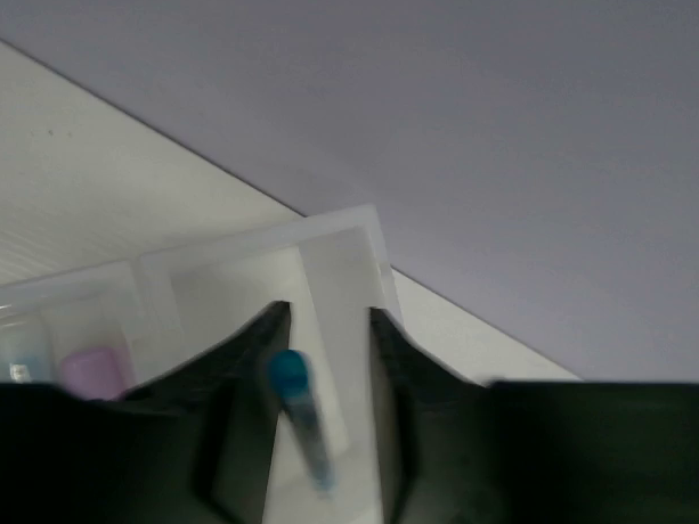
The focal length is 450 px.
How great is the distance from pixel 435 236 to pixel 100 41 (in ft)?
0.635

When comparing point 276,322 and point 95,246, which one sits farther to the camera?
point 95,246

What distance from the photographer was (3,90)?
0.709 ft

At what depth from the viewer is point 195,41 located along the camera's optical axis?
180 mm

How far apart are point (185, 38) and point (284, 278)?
0.484ft

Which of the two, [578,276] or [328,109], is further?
[578,276]

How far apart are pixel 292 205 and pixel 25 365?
0.163 meters

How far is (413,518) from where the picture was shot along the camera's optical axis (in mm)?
63

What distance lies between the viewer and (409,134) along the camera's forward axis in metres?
0.193

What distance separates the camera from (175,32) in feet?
0.588

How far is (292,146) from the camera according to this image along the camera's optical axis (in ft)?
0.728

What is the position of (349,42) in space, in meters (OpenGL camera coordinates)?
(0.000, 0.079, -0.160)

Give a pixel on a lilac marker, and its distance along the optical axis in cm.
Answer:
[94, 369], 21.6 cm

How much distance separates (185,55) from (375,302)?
14.7cm

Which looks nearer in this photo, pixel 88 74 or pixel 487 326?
pixel 88 74

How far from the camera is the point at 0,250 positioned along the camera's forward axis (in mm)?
212

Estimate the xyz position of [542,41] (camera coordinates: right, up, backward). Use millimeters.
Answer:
(60, 69, -140)

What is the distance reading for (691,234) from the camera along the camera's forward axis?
0.201m
